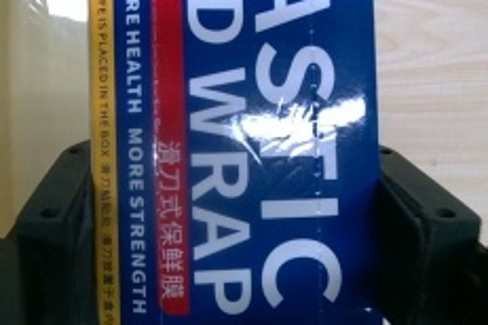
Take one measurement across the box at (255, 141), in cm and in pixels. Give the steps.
True size ≈ 5.3 cm
Edges: (94, 146), (377, 138)
Size in the image = √((377 − 94)² + (146 − 138)²) = 283 px
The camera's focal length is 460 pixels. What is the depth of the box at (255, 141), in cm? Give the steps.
Depth = focal length × true size / size in the image = 460 × 5.3 / 283 = 8.6 cm
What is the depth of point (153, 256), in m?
0.082
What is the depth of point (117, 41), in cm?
8.4
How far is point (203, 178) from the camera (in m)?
0.083
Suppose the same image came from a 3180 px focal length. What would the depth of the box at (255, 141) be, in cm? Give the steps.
Depth = focal length × true size / size in the image = 3180 × 5.3 / 283 = 59.6 cm
